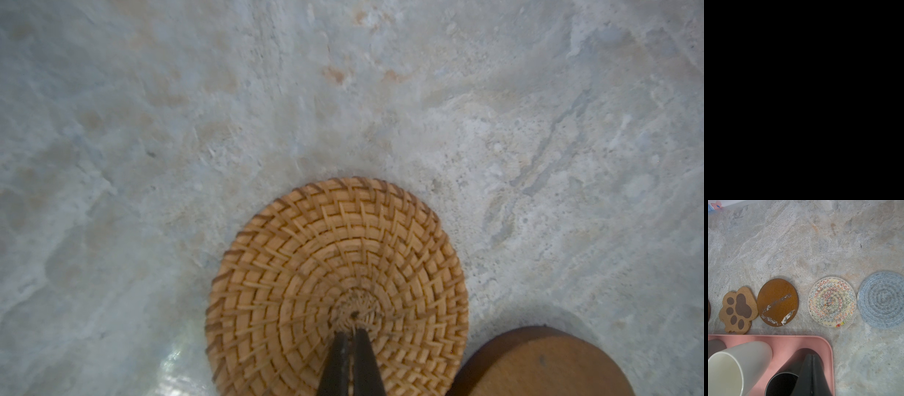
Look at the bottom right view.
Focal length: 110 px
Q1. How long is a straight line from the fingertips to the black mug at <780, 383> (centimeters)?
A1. roughly 15.7 centimeters

